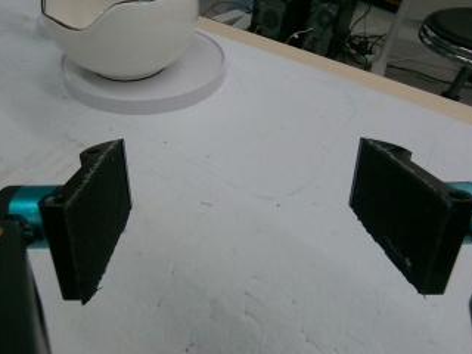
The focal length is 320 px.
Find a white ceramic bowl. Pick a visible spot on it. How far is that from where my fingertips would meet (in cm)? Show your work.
Where the fingertips would meet: at (240, 201), depth ~ 11.2 cm
White ceramic bowl: at (120, 37), depth ~ 24.1 cm
Ahead = object depth - fingertip depth = 24.1 - 11.2 = 12.9 cm
Right of the fingertips ~ -8.0 cm
Down from the fingertips ~ -11.4 cm
Distance = sqrt(ahead**2 + right**2 + down**2) = sqrt(12.9**2 + (-8.0)**2 + (-11.4)**2) = 19.0 cm
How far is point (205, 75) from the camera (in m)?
0.308
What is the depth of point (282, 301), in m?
0.171
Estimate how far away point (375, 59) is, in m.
1.529
